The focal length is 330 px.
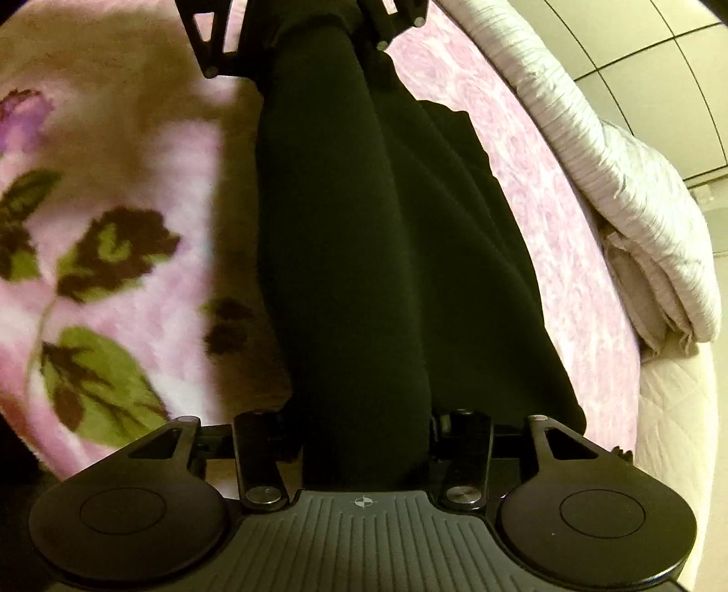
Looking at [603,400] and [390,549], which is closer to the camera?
[390,549]

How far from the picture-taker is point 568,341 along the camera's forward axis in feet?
1.357

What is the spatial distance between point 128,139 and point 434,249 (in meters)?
0.186

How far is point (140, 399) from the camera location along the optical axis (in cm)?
11.8

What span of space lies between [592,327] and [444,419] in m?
0.583

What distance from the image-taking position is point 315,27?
0.117m

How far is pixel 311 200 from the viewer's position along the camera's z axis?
9.5 centimetres

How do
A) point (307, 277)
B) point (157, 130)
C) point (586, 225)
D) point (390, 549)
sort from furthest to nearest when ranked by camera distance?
point (586, 225), point (157, 130), point (307, 277), point (390, 549)

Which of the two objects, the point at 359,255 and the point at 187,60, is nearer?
the point at 359,255

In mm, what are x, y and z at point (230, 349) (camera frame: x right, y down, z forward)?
(-56, 18, 146)

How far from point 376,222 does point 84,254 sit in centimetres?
12.9

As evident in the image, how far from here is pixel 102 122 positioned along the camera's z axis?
122 millimetres

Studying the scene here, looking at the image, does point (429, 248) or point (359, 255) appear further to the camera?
point (429, 248)

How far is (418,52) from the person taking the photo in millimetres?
363

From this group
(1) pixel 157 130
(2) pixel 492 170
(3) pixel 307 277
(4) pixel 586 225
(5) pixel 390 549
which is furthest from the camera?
(4) pixel 586 225

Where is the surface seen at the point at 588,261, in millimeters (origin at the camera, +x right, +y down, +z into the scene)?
(492, -100, 560)

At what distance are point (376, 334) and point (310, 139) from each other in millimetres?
65

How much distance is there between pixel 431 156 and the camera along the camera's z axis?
0.694 ft

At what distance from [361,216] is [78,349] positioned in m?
0.127

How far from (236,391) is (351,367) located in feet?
0.259

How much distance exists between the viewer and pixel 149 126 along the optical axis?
13.9 centimetres

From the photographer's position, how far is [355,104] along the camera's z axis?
0.115 m

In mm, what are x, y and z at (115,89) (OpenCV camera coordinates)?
(-140, -131, 126)
